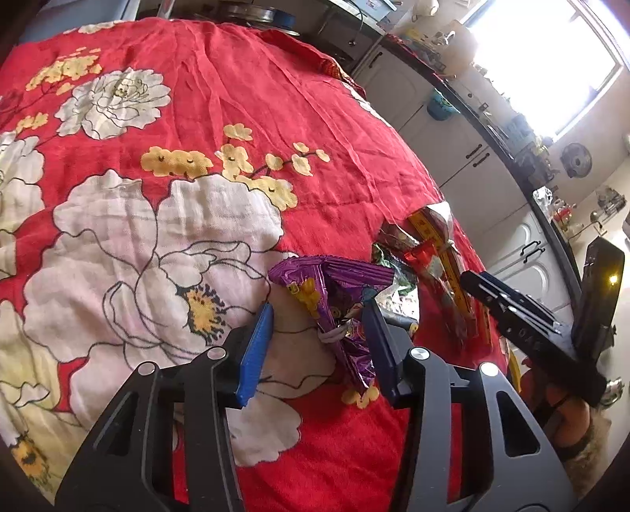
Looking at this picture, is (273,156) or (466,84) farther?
(466,84)

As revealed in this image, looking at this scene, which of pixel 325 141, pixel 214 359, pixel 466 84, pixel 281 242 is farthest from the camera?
pixel 466 84

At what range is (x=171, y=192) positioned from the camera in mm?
112

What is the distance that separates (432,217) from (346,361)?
0.170 meters

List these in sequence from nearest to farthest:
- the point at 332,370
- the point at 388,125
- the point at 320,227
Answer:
the point at 332,370
the point at 320,227
the point at 388,125

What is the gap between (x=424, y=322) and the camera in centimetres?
18.0

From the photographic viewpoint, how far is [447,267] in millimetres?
215

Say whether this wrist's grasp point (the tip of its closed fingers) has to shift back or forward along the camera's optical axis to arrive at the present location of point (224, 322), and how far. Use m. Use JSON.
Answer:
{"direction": "back", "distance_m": 0.026}

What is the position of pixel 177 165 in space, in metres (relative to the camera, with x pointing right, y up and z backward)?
(-0.083, 0.051, -0.123)

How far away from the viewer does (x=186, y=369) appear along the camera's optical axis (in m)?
0.067

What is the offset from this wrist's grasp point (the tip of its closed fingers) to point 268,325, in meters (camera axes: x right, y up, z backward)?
(-0.022, -0.001, 0.021)

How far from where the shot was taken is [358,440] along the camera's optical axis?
4.19 inches

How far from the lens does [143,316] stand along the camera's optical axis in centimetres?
8.4

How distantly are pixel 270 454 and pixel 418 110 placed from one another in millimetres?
1491

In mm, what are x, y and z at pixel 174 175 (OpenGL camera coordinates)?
(-81, 44, -118)

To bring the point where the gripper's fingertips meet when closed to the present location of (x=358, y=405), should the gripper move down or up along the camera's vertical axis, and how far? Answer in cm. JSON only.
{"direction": "down", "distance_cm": 5.5}

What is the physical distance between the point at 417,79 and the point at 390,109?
25.9 cm

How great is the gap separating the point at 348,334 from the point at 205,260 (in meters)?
0.081

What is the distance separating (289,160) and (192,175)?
82 millimetres

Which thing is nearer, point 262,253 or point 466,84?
point 262,253

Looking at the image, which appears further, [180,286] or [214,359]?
[180,286]

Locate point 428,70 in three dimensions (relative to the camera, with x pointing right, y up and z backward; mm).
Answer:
(618, 982, -939)

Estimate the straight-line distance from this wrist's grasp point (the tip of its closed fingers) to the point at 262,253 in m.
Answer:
0.044

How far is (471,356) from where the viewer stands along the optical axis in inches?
7.53

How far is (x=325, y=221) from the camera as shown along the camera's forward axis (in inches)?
6.81

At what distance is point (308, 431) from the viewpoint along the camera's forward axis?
9.8 centimetres

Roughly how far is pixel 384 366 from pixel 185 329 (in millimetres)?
84
